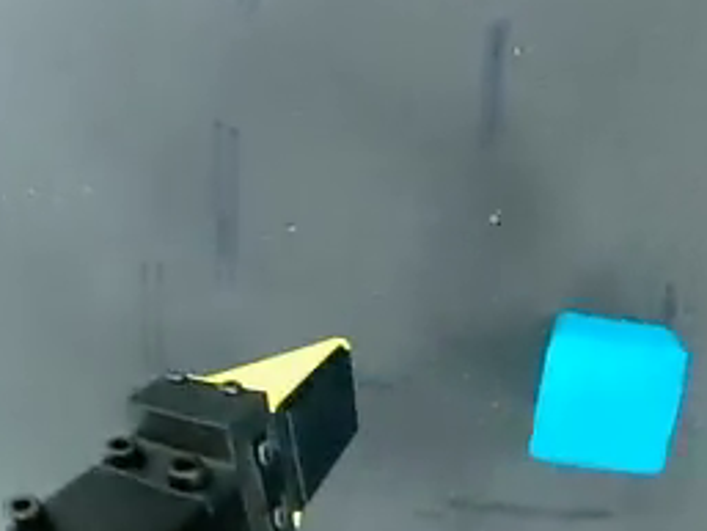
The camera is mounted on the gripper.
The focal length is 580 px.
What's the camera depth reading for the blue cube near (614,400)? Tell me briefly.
Maybe 0.113 m.
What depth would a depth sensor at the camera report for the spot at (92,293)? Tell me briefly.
0.212 m from the camera.
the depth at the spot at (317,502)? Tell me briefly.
Roughly 0.181 m.
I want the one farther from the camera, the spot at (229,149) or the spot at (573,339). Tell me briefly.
I'd go with the spot at (229,149).
